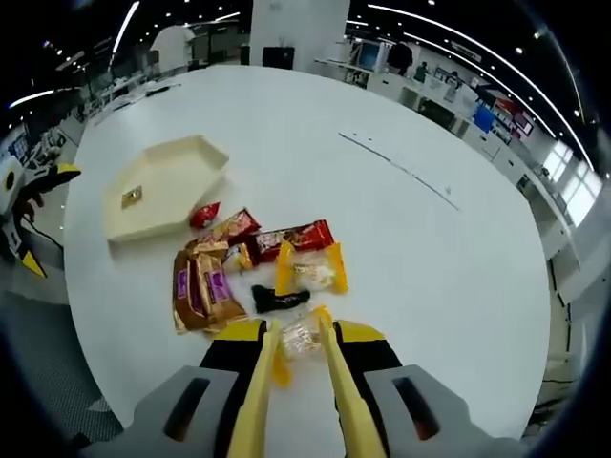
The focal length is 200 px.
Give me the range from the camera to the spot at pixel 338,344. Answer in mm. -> 77 mm
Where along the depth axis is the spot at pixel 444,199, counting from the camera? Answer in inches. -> 12.1 in
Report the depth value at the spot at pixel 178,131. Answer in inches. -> 14.4 in
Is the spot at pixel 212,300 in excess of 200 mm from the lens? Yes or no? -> No
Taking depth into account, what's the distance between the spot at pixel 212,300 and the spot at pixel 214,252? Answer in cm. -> 4.6 cm
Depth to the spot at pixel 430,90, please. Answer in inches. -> 53.6 in
